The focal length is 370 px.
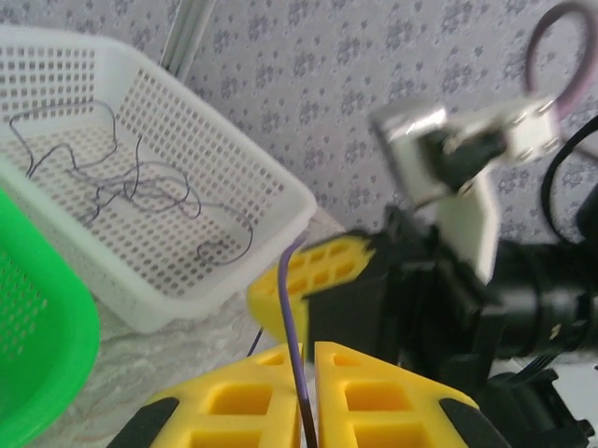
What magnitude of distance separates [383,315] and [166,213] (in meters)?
0.347

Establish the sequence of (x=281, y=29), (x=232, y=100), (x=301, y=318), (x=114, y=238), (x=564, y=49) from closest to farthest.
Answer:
(x=301, y=318) → (x=114, y=238) → (x=564, y=49) → (x=281, y=29) → (x=232, y=100)

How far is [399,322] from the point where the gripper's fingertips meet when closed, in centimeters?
8.4

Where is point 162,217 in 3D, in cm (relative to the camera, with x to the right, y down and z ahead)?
(-16.7, -0.9, 43.1)

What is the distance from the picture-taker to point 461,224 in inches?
6.18

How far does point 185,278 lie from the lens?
390 mm

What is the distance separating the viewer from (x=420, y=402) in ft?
0.203

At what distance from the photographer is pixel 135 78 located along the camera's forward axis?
0.477m

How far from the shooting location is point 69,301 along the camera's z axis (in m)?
0.219

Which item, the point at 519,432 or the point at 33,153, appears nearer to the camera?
the point at 519,432

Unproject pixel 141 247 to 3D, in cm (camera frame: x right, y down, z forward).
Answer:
(-17.1, 2.5, 38.5)

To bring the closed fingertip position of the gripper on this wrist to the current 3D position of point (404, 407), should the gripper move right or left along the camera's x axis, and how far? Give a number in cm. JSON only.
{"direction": "right", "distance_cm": 1.7}

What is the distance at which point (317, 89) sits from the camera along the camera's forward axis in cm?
67.0

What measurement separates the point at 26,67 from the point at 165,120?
0.151 m

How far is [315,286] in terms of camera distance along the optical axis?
167 millimetres

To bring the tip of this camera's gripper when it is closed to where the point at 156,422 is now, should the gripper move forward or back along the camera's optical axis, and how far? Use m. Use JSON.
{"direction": "back", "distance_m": 0.036}

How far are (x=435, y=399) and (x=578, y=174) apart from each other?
62.3 cm

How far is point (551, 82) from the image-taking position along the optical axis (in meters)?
0.518

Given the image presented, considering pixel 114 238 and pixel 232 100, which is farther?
pixel 232 100

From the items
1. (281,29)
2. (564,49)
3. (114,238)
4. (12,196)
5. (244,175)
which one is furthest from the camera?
(281,29)

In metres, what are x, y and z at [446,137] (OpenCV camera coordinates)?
(0.052, -0.032, 0.134)

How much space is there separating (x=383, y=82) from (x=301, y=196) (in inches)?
11.90

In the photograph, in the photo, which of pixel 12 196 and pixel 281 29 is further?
pixel 281 29

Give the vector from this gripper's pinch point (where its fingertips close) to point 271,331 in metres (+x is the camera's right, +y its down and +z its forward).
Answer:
(-0.017, 0.016, 0.083)

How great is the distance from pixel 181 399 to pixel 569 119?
63.9 cm

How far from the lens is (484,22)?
528 mm

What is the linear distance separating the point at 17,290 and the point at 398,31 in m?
0.597
